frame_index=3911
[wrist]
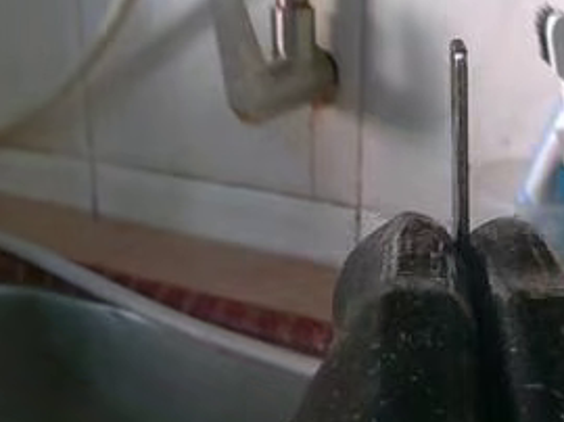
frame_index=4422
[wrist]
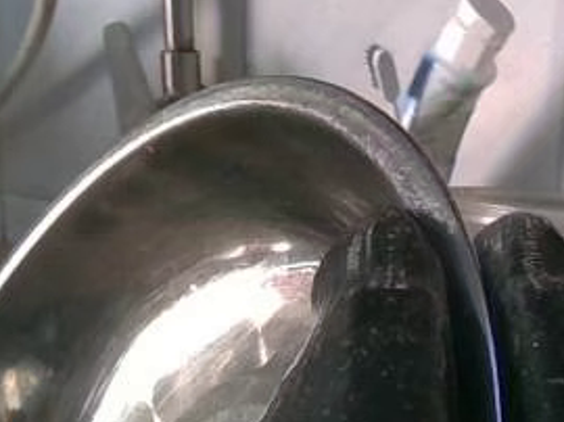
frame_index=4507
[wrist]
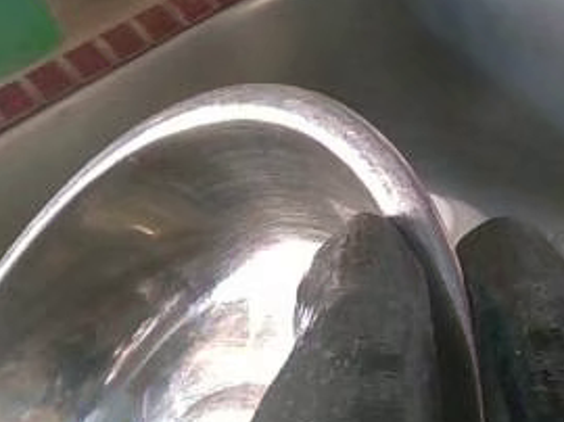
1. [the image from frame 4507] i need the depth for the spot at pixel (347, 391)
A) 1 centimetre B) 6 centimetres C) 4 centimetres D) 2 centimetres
B)
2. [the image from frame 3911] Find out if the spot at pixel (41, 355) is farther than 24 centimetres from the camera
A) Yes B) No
A)
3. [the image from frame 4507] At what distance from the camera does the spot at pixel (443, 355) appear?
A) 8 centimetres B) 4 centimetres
A)
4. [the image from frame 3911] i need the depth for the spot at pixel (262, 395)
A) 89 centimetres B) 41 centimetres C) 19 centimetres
B)
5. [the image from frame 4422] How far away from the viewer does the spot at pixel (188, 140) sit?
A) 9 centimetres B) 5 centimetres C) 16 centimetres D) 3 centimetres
C)
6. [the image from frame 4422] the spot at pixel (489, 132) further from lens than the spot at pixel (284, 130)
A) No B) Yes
B)
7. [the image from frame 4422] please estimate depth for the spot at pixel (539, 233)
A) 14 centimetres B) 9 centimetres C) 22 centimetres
B)
